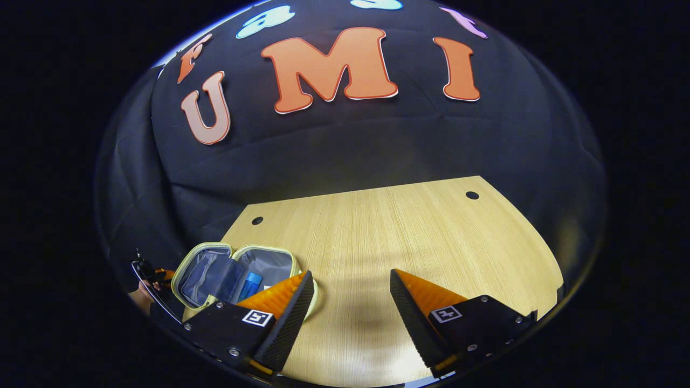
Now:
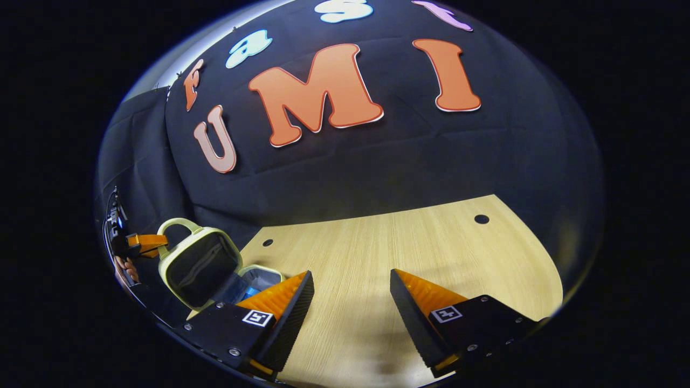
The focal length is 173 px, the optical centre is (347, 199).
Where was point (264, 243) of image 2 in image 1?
[253, 222]
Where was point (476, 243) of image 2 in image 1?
[471, 216]
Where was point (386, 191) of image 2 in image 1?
[386, 165]
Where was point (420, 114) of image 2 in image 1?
[428, 97]
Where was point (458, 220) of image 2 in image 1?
[451, 196]
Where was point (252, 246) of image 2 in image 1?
[239, 226]
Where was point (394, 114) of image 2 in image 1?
[406, 94]
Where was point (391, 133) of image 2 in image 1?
[400, 110]
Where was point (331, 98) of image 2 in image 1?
[350, 72]
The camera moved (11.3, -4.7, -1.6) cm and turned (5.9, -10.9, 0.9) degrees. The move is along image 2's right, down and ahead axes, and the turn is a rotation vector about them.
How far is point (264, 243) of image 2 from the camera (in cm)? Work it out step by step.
Same point in image 1: (253, 222)
Lens distortion: too large to triangulate
Depth by eye ≈ 68.2 cm
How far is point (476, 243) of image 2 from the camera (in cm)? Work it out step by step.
Same point in image 1: (471, 216)
Lens distortion: too large to triangulate
Depth by eye ≈ 37.5 cm
